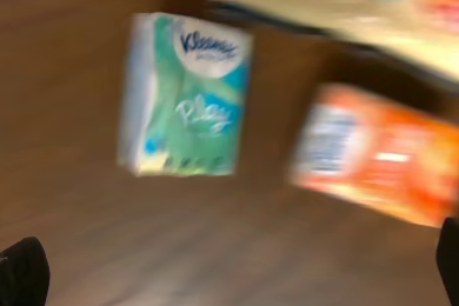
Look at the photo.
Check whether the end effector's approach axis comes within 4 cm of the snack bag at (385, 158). Nope.
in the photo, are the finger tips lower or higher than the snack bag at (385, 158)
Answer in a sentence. In the photo, the finger tips appear lower than the snack bag at (385, 158).
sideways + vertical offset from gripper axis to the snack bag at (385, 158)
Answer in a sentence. Aligning the claw with the snack bag at (385, 158) in the gripper's own frame takes 7.5 cm to the right and 2.3 cm down.
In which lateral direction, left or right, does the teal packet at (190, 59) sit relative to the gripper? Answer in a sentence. To line up with the teal packet at (190, 59), the gripper must shift left.
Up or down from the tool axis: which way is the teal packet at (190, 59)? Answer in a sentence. In the gripper's frame, pointing straight at the teal packet at (190, 59) requires the gripper to move up.
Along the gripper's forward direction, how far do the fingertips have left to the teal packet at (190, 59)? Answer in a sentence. The forward distance from the fingertips along the approach axis to the teal packet at (190, 59) is 10.5 cm.
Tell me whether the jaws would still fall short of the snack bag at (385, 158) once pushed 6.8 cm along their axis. Yep.
